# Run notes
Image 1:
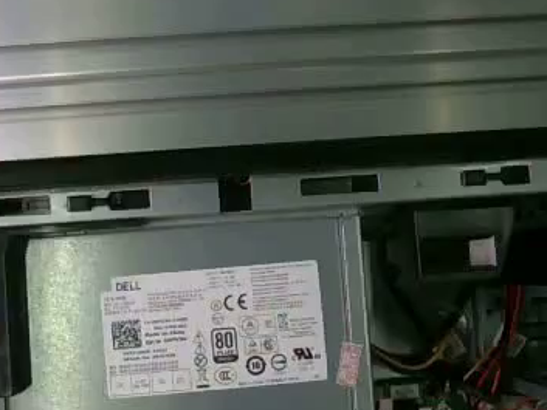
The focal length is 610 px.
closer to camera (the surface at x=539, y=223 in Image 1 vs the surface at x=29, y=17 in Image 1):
The surface at x=539, y=223 in Image 1
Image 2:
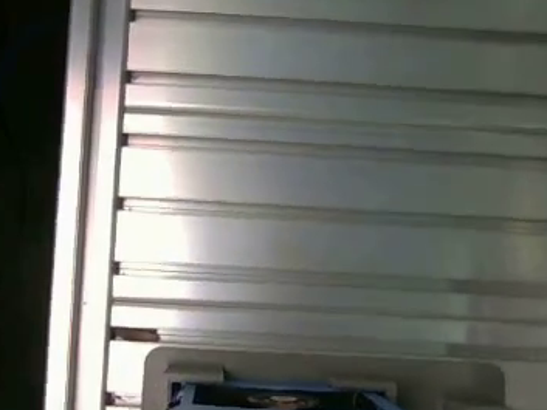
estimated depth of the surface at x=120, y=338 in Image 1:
20.7 cm
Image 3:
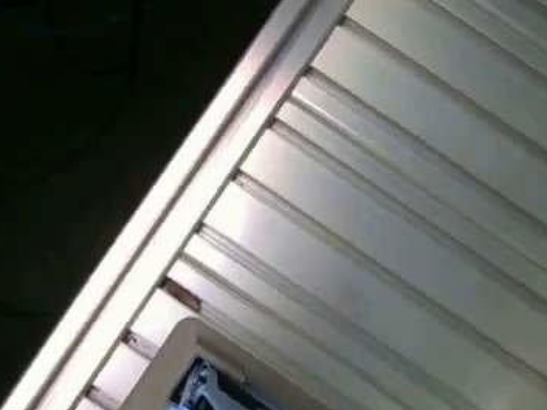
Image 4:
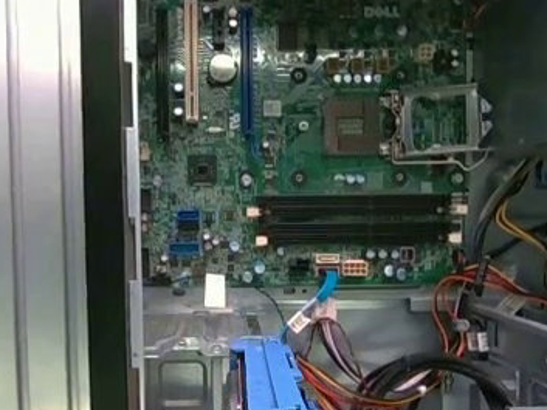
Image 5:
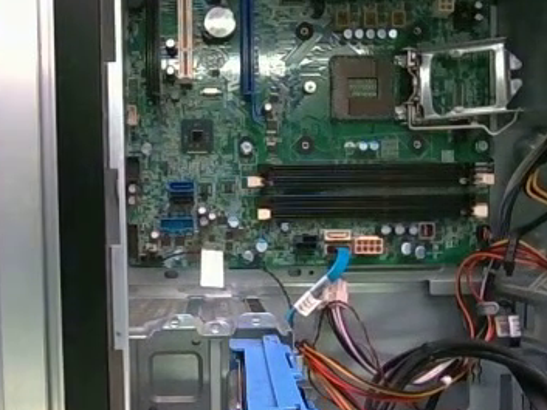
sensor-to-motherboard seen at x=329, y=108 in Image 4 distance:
45.8 cm
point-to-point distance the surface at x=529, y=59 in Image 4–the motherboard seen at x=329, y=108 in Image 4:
13.4 cm
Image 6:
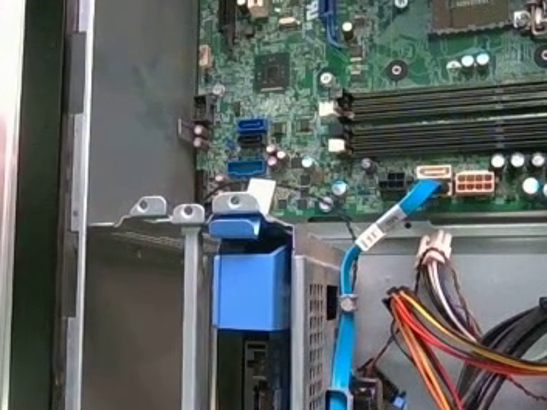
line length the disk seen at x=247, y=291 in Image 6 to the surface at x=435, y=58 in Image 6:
20.0 cm
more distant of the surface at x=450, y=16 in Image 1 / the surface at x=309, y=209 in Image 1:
The surface at x=450, y=16 in Image 1
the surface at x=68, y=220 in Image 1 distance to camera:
20.3 cm
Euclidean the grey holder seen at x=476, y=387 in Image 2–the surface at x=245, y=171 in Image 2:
19.3 cm
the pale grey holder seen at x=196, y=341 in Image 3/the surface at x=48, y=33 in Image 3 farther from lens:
The surface at x=48, y=33 in Image 3
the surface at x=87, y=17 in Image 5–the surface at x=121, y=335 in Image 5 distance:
13.2 cm
